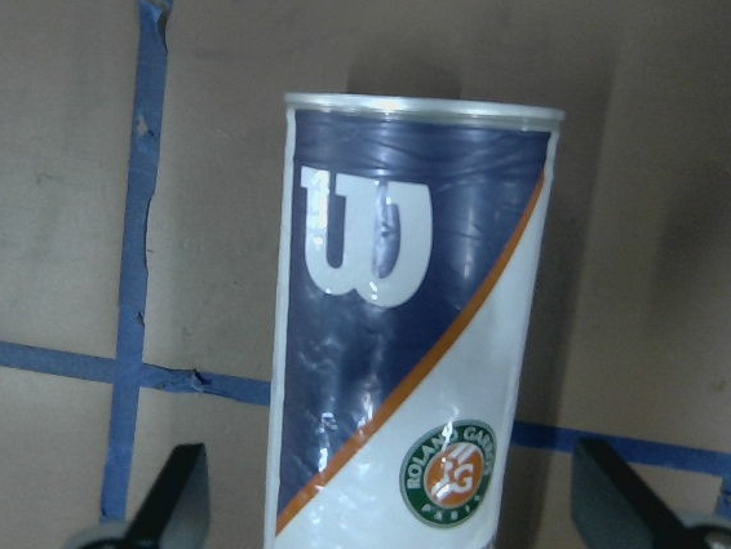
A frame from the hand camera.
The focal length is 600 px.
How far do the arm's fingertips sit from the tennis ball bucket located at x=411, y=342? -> Roughly 4 cm
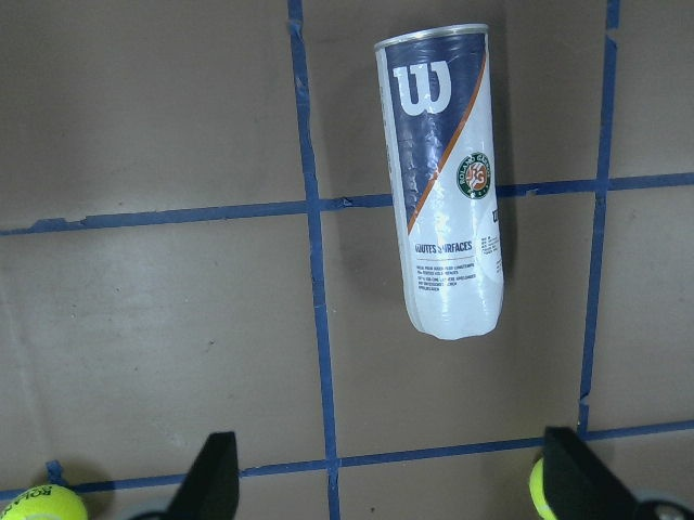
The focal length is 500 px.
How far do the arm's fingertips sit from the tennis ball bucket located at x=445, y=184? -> Roughly 21 cm
